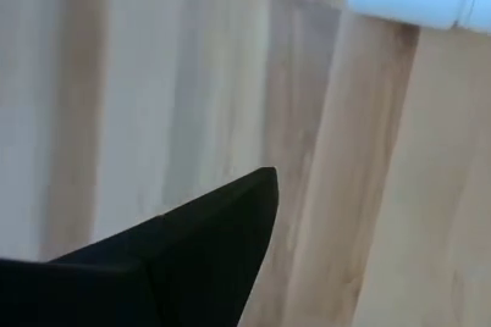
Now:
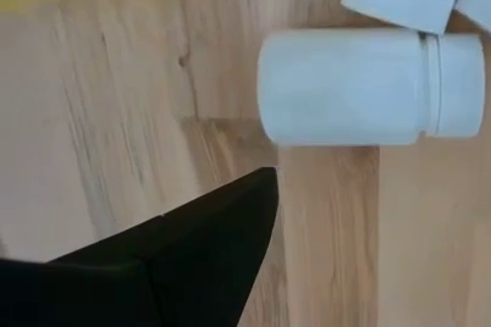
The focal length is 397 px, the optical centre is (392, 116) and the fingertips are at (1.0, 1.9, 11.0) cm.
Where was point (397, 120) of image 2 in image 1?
[440, 6]
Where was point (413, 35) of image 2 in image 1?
out of view
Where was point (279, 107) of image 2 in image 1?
out of view
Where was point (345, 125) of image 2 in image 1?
out of view
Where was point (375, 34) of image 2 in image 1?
out of view
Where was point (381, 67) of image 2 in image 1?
out of view
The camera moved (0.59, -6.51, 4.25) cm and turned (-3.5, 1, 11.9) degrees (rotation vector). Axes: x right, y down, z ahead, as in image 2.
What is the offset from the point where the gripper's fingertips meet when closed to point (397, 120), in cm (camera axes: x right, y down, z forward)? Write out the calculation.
In image 1: (440, 6)
Lens distortion: small
With the camera's turn undone = (440, 6) rotated by (3.5, -1, -11.9) degrees = (407, -27)
Disparity in y = -27 - 120 = -147 px
Pixels from centre = -27 - 116 = -143 px
Depth = (focal length × move down - pixels from centre × move ahead) / disparity = (397 × (-6.51) - (-143) × 4.25) / (-147) = (-2584.47 - (-607.75)) / (-147) = -1976.72 / (-147) = 13.4 cm
Right of the camera = (x - centre x) × depth / focal length = (397 - 392) × 13.4 / 397 = 0.2 cm
Down from the camera = (y - centre y) × depth / focal length = (120 - 116) × 13.4 / 397 = 0.1 cm
From the fingertips = (right, down, depth) - fingertips = (0.2, 0.1, 13.4) - (1.0, 1.9, 11.0) = (-0.8, -1.8, 2.4) cm
Would the fingertips close on that exact spot? no
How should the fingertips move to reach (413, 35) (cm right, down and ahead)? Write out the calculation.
In image 1: out of view, so can't triangulate
Estimated depth ≈ 12.2 cm
Right of the camera = (x - centre x) × depth / focal length = (413 - 392) × 12.2 / 397 = 0.6 cm
Down from the camera = (y - centre y) × depth / focal length = (35 - 116) × 12.2 / 397 = -2.5 cm
From the fingertips = (right, down, depth) - fingertips = (0.6, -2.5, 12.2) - (1.0, 1.9, 11.0) = (-0.4, -4.4, 1.2) cm
Would the fingertips close on that exact spot? no
